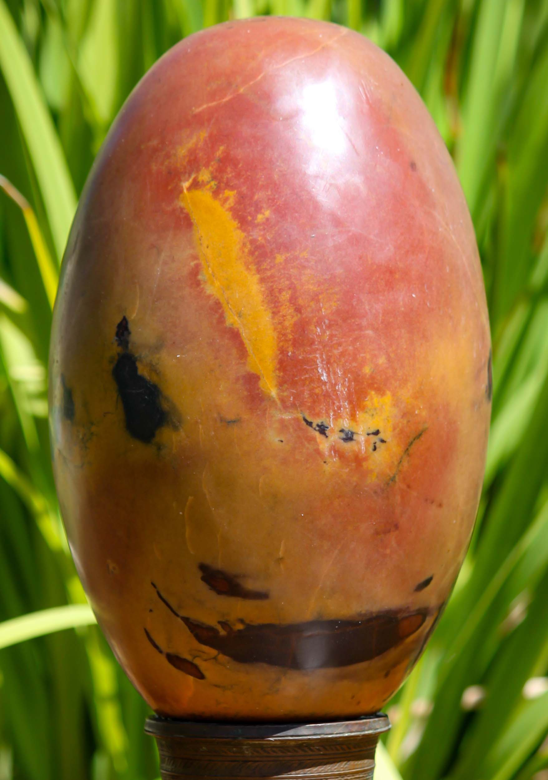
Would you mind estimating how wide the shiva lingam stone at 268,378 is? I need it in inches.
3.7 inches

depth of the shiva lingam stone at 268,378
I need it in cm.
28.1 centimeters

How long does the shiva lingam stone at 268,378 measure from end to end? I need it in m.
0.150 meters

